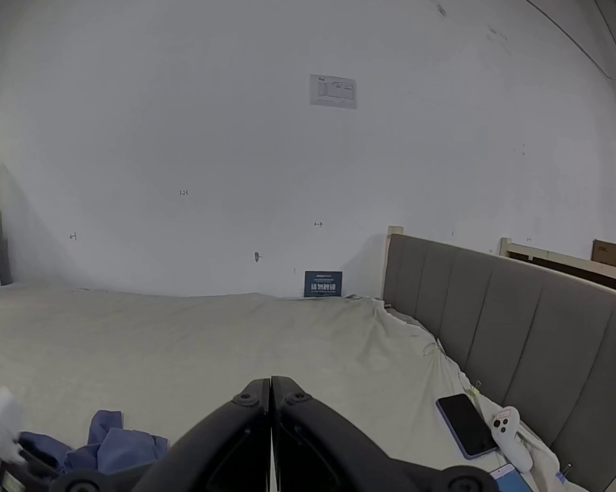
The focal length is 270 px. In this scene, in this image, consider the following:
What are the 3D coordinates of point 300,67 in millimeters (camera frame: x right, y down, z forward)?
(-13, -850, 1112)

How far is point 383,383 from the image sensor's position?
1.802 ft

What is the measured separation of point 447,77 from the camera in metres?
1.222

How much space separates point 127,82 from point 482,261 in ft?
5.310

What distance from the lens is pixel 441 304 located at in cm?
73.0

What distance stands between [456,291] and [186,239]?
1.073 metres

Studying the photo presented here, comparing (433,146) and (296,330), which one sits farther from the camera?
(433,146)

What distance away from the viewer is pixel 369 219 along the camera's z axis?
1252 mm

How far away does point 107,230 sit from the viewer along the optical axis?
106.4 cm

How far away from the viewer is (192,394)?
467 mm

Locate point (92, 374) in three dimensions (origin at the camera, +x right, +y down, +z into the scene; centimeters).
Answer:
(-49.4, 29.7, 44.0)

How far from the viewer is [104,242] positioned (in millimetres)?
1068

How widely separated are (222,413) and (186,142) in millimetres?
1249

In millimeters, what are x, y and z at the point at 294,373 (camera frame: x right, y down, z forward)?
(-27, 299, 586)

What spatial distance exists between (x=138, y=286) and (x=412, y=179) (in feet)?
4.716

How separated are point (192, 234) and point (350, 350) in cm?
84.5

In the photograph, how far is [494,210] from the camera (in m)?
1.358

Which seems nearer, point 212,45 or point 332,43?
point 212,45

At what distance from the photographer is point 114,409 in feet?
1.191

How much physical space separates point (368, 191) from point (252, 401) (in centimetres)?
123.3

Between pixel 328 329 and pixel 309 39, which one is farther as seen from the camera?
pixel 309 39
